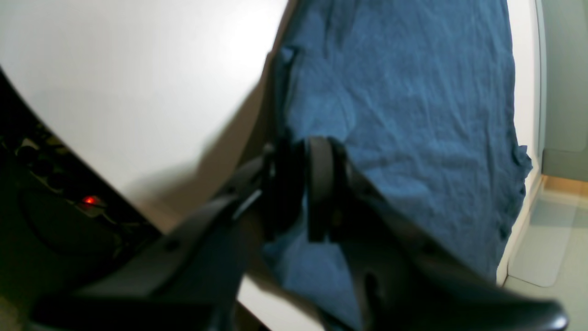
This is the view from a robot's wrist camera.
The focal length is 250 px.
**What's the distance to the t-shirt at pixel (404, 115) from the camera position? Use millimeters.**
The depth is 208 mm.

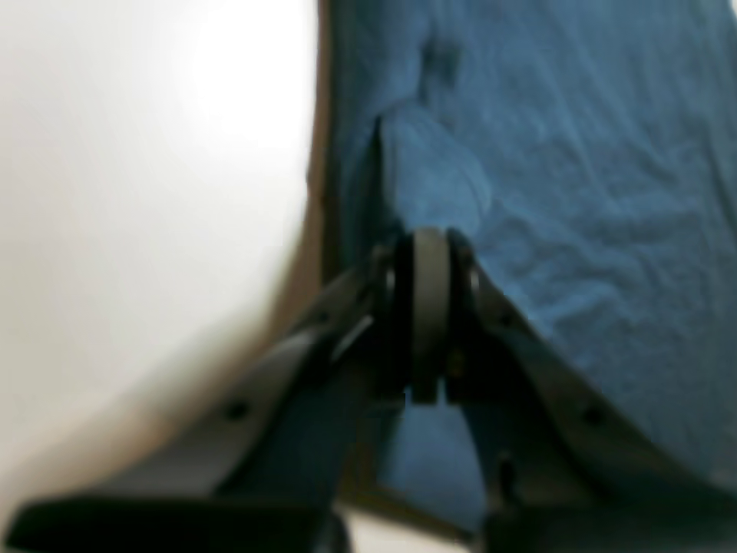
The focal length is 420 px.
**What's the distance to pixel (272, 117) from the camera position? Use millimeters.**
The depth is 139 mm.

